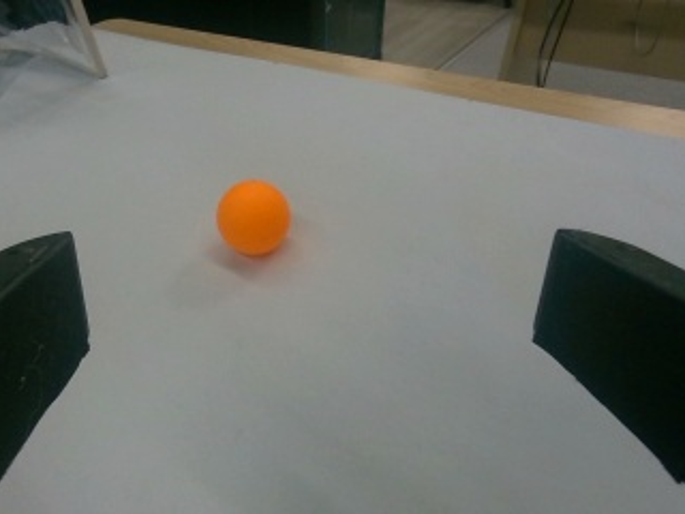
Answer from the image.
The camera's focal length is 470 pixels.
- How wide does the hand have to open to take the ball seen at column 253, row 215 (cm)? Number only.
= 3.8
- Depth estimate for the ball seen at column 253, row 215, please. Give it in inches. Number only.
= 9.4
